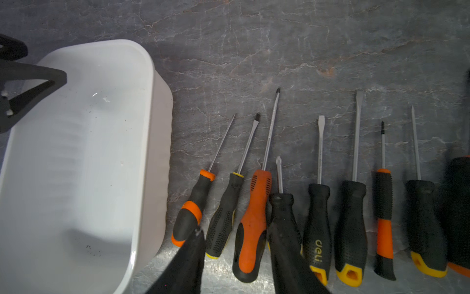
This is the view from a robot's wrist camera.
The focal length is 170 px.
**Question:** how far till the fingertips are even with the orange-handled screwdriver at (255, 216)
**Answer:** Approx. 56mm.

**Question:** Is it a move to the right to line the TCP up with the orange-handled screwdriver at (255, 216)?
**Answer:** Yes

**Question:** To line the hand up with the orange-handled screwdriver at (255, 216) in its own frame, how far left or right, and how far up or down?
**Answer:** Right: 19mm, then down: 48mm.

